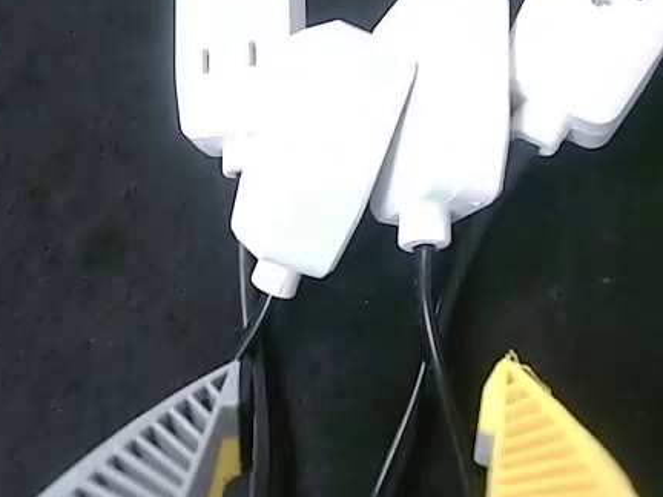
The spot at (x=493, y=407) is at a depth of 115 millimeters.
The distance from the camera to the white plugs at (x=319, y=169) is 146 millimeters.
The distance from the camera to the spot at (x=625, y=40) is 150 millimeters.
